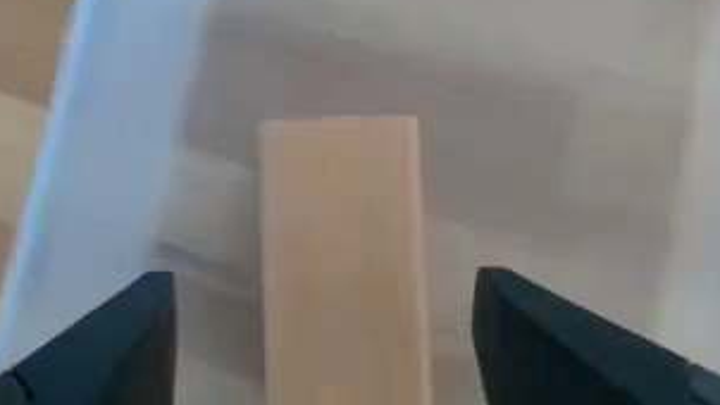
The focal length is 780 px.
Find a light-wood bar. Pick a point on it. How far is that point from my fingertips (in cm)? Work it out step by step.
Where the fingertips would meet: pixel (335, 300), depth ≈ 10.9 cm
Light-wood bar: pixel (339, 289), depth ≈ 14.4 cm
Forward = object depth - fingertip depth = 14.4 - 10.9 = 3.5 cm
Right of the fingertips ≈ 0.4 cm
Down from the fingertips ≈ 0.4 cm
Distance = sqrt(forward^2 + right^2 + down^2) = sqrt(3.5^2 + 0.4^2 + 0.4^2) = 3.5 cm
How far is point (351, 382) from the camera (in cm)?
14.2
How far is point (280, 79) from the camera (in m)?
0.18
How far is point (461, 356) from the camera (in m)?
0.17
